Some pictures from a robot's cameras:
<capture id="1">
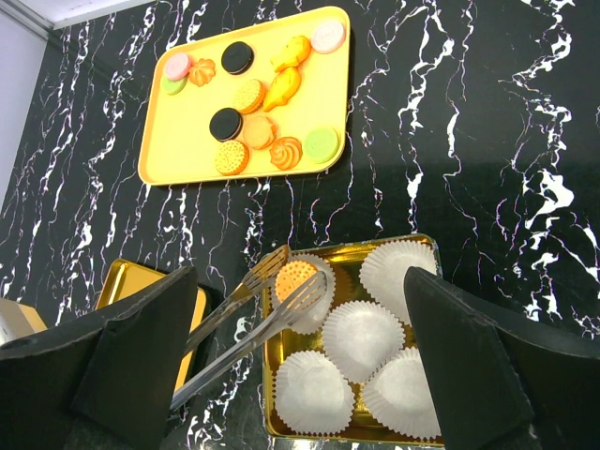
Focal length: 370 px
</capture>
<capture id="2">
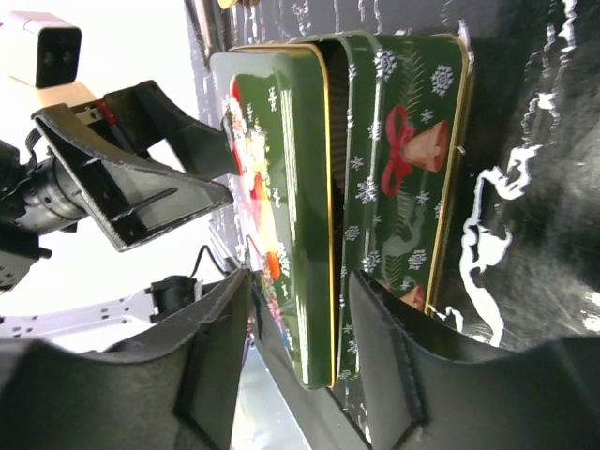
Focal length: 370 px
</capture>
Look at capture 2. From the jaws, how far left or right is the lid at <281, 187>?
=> About 7mm to the left, I think.
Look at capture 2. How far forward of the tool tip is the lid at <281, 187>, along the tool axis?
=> 30mm or so.
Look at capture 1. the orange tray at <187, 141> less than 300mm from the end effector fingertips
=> No
